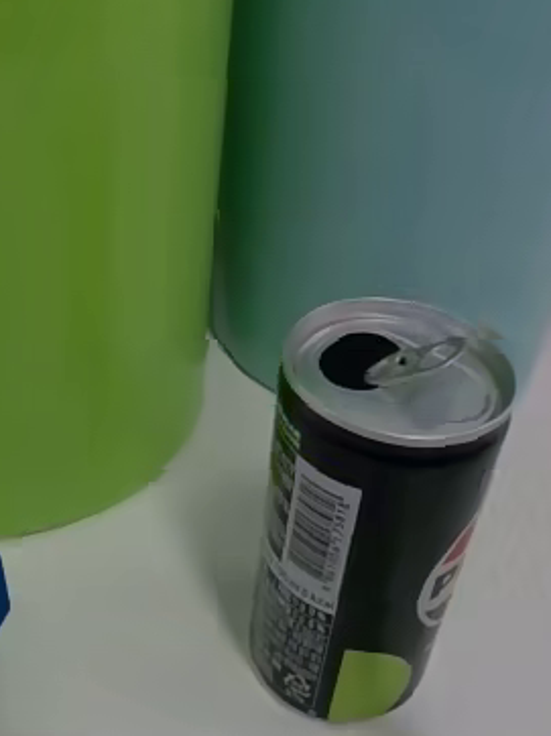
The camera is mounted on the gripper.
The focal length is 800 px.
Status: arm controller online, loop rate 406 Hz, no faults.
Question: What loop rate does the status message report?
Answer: 406 Hz

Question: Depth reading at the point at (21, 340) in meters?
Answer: 0.217

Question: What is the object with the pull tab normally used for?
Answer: It is used to hold a drink.

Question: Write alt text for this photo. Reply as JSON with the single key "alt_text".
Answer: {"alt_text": "An open black drink can on a white surface, in front of a lime green and a teal rounded object"}

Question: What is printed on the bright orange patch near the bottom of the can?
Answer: The patch is lime green, not orange, and looks plain.

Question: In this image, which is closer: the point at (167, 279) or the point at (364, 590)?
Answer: point at (364, 590)

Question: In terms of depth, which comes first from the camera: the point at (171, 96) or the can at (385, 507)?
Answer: can at (385, 507)

